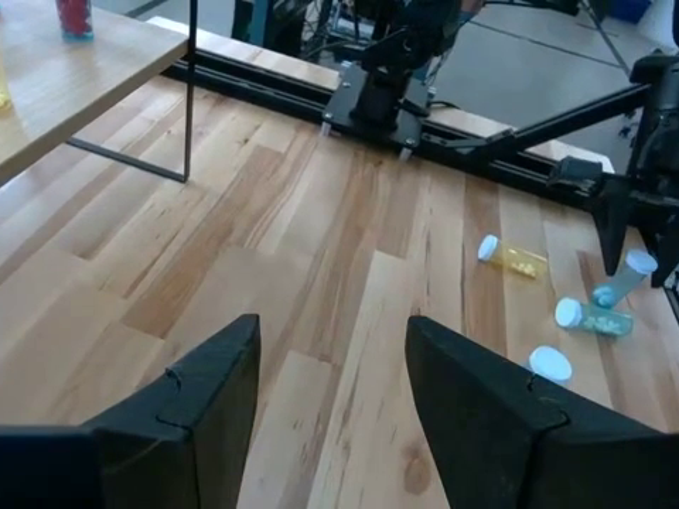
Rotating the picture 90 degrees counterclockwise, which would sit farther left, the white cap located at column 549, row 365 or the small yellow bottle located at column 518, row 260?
the small yellow bottle
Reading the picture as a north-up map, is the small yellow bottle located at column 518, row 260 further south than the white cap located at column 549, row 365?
no
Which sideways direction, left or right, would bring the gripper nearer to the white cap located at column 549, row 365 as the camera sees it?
right
